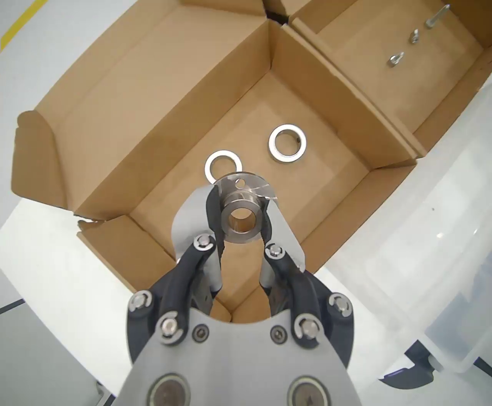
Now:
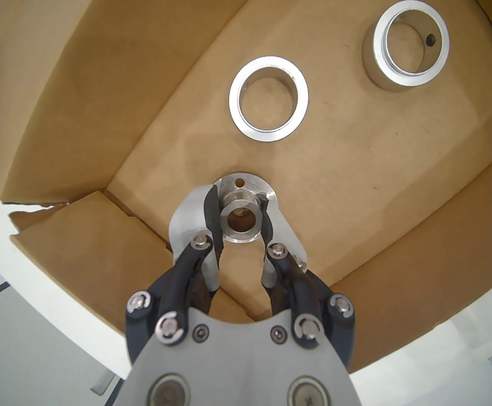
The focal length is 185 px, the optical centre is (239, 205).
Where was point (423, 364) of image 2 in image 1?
[356, 347]
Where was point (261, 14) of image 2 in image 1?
[220, 131]
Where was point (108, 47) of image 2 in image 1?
[151, 147]
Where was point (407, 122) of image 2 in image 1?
[293, 178]
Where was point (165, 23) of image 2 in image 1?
[176, 137]
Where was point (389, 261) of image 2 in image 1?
hidden
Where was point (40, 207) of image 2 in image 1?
[92, 221]
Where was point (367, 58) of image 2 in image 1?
[268, 150]
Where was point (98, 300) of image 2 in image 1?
[124, 272]
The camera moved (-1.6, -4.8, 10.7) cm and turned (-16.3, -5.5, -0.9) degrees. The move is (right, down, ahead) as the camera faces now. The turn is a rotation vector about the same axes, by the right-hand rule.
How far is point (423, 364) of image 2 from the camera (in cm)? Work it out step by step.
Match in image 1: (356, 347)
Lens distortion: too large to triangulate
Depth ≈ 18.5 cm
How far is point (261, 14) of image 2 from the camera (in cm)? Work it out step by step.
Match in image 1: (220, 131)
Lens distortion: too large to triangulate
Depth ≈ 10.9 cm
